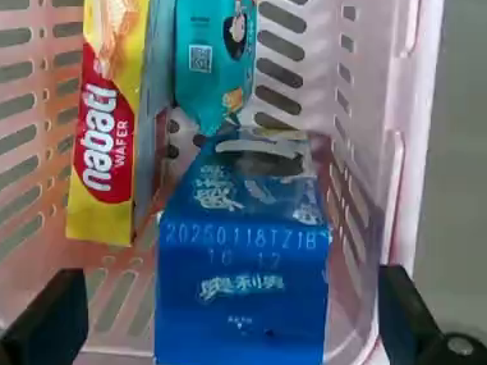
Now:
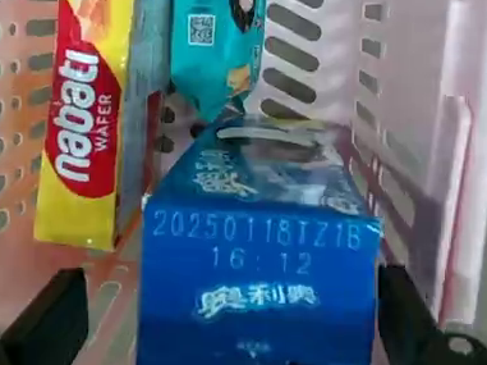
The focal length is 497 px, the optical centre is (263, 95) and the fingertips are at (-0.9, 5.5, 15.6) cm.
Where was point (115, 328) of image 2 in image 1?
[136, 307]
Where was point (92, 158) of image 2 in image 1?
[112, 172]
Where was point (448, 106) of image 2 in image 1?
[389, 137]
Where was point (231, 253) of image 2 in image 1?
[222, 253]
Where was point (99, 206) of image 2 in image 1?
[118, 210]
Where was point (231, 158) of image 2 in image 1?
[226, 173]
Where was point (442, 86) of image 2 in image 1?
[385, 121]
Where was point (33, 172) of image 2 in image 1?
[62, 180]
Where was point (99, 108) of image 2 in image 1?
[117, 132]
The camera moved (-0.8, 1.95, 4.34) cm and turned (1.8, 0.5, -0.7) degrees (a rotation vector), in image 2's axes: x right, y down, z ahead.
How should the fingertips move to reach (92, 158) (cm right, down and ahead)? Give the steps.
Match in image 1: (112, 172)
Lens distortion: small
Without the rotation = (112, 172) rotated by (-1.8, -0.5, 0.7) degrees = (105, 186)
Disparity in y = 186 - 158 = 28 px
Pixels from centre = 186 - 95 = 91 px
Depth = (focal length * move down - pixels from centre * move ahead) / disparity = (497 * 1.95 - 91 * 4.34) / 28 = (969.15 - 394.94) / 28 = 574.21 / 28 = 20.5 cm
Right of the camera = (x - centre x) * depth / focal length = (92 - 263) * 20.5 / 497 = -7.1 cm
Down from the camera = (y - centre y) * depth / focal length = (158 - 95) * 20.5 / 497 = 2.6 cm
From the fingertips = (right, down, depth) - fingertips = (-7.1, 2.6, 20.5) - (-0.9, 5.5, 15.6) = (-6.2, -2.9, 4.9) cm
Would closing now pinch that exact spot? no
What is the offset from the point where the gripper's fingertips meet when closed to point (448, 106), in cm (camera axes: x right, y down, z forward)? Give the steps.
Match in image 1: (389, 137)
Lens distortion: small
Without the rotation = (389, 137) rotated by (-1.8, -0.5, 0.7) degrees = (384, 154)
Disparity in x = 384 - 448 = -64 px
Pixels from centre = 384 - 263 = 121 px
Depth = (focal length * move right - pixels from centre * move ahead) / disparity = (497 * (-0.8) - 121 * 4.34) / (-64) = (-397.6 - 525.14) / (-64) = -922.74 / (-64) = 14.4 cm
Right of the camera = (x - centre x) * depth / focal length = (448 - 263) * 14.4 / 497 = 5.4 cm
Down from the camera = (y - centre y) * depth / focal length = (106 - 95) * 14.4 / 497 = 0.3 cm
From the fingertips = (right, down, depth) - fingertips = (5.4, 0.3, 14.4) - (-0.9, 5.5, 15.6) = (6.3, -5.2, -1.2) cm
Would closing now pinch that exact spot? no
